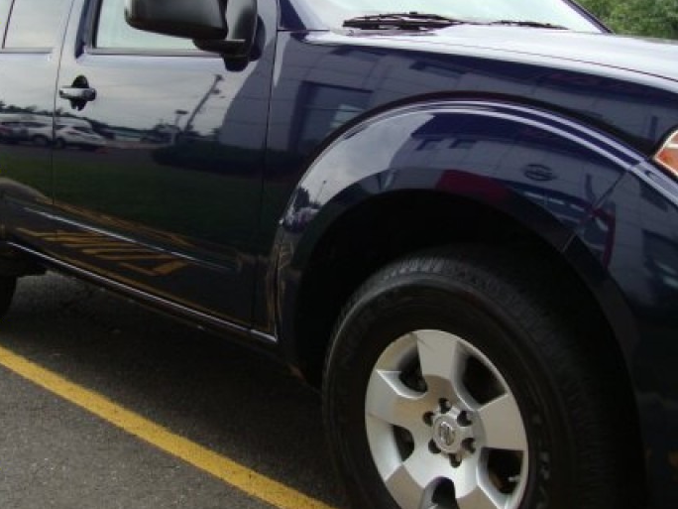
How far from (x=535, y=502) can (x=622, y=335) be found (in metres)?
0.44

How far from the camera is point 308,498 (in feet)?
9.39

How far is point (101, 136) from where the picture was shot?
312 cm

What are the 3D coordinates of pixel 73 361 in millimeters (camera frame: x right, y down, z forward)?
(-1227, 495, 4100)

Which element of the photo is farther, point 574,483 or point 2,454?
point 2,454

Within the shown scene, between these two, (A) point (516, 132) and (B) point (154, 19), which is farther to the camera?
(B) point (154, 19)

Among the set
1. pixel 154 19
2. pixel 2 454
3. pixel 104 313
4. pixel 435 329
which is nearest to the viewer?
pixel 435 329

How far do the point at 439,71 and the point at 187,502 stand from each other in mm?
1546

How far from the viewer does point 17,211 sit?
3.73 meters

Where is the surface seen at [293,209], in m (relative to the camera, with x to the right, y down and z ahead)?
(-0.12, -0.12, 2.44)

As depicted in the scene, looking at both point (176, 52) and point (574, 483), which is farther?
point (176, 52)

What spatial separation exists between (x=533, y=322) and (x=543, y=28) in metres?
1.36

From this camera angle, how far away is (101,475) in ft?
9.69

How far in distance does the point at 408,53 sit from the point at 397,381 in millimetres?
834

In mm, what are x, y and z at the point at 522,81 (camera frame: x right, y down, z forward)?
(418, -393, 2028)

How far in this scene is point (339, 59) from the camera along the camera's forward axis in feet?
7.82

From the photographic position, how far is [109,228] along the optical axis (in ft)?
10.4

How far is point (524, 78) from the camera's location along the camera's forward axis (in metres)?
2.03

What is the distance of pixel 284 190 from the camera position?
2.50m

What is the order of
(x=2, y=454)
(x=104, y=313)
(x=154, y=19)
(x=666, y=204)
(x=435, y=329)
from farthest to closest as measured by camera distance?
(x=104, y=313)
(x=2, y=454)
(x=154, y=19)
(x=435, y=329)
(x=666, y=204)

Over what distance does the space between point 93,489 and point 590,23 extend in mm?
2538

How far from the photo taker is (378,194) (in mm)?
2234

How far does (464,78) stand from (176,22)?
0.92 metres
